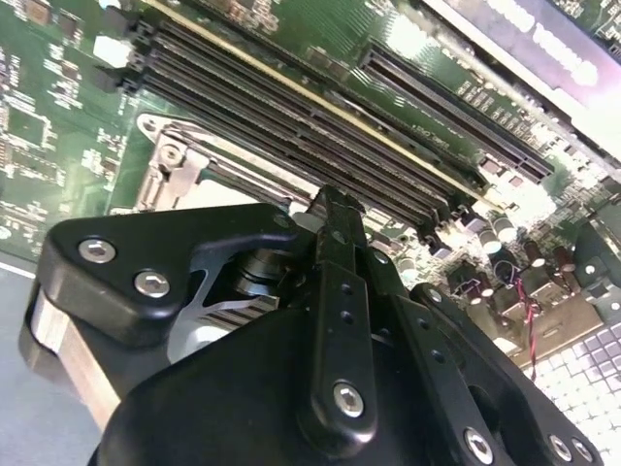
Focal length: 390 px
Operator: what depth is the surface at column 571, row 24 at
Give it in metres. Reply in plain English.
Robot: The camera sees the surface at column 571, row 24 at a depth of 0.065 metres.
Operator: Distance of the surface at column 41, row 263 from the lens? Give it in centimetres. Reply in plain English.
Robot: Measured from the camera, the surface at column 41, row 263 is 6.8 centimetres away.
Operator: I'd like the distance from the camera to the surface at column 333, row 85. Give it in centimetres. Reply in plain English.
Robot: The z-distance from the camera to the surface at column 333, row 85 is 14.2 centimetres.
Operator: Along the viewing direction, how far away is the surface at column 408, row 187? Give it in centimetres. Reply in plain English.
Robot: Looking through the camera, the surface at column 408, row 187 is about 16.7 centimetres away.
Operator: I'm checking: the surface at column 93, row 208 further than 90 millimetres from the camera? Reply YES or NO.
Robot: YES.
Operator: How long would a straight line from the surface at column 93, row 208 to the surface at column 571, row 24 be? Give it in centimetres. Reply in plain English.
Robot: The straight-line distance between the surface at column 93, row 208 and the surface at column 571, row 24 is 19.4 centimetres.
